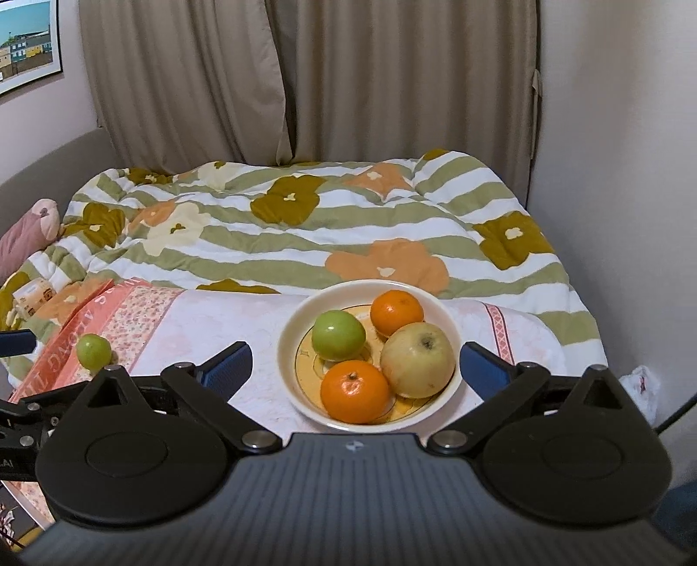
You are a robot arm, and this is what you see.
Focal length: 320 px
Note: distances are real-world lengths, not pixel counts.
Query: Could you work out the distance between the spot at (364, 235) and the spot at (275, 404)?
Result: 59.5 cm
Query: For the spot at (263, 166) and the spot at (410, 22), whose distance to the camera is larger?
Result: the spot at (263, 166)
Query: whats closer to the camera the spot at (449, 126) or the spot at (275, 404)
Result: the spot at (275, 404)
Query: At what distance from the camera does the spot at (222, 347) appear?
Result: 36.8 cm
